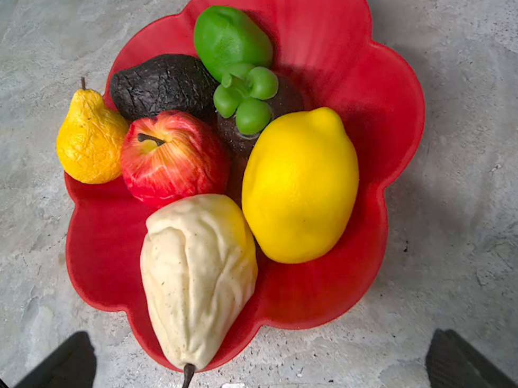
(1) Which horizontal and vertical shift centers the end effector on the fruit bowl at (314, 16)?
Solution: 4.2 cm right and 5.1 cm up
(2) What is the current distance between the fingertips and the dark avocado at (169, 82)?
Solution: 20.2 cm
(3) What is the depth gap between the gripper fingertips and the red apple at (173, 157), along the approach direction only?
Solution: 13.0 cm
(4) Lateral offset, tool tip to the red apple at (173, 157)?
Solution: 5.0 cm left
